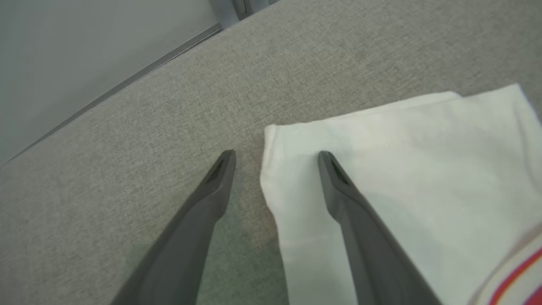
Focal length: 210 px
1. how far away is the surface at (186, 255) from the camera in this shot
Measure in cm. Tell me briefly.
The surface at (186, 255) is at a depth of 6.5 cm.
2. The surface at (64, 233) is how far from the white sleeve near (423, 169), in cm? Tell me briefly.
The estimated distance from the surface at (64, 233) to the white sleeve near (423, 169) is 18.6 cm.
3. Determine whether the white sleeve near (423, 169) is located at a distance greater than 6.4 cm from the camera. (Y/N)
Y
